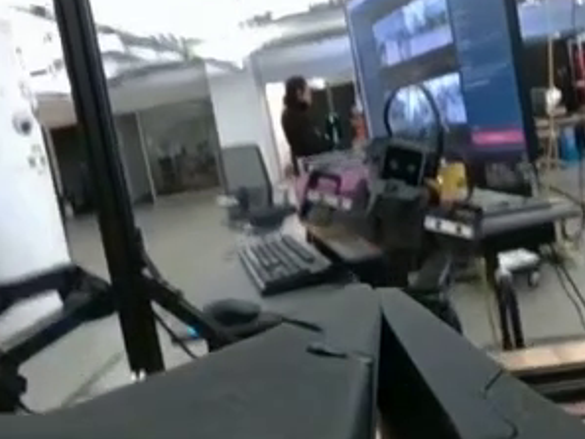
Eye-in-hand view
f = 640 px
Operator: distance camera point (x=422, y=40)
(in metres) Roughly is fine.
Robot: 1.23 m
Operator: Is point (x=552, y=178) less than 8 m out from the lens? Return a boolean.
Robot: true
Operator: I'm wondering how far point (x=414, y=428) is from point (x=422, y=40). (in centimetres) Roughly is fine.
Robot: 123 cm
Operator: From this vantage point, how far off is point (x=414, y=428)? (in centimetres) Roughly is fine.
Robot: 8 cm
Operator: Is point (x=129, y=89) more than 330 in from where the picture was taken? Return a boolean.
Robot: false
